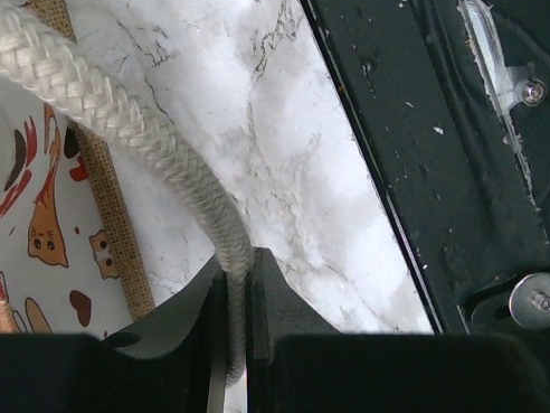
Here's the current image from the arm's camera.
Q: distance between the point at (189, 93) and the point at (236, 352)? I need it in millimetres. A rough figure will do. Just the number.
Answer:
131
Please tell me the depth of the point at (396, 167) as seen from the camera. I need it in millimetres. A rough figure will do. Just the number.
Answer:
213
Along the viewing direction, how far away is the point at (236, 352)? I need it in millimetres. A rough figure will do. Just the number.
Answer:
118
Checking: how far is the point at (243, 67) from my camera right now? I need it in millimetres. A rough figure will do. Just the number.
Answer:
203
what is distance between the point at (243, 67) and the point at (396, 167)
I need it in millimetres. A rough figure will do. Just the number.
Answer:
87
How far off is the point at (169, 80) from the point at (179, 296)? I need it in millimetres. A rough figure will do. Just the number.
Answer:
134
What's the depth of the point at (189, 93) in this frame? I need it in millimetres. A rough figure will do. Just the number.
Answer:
205
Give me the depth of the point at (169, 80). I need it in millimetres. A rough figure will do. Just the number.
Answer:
204
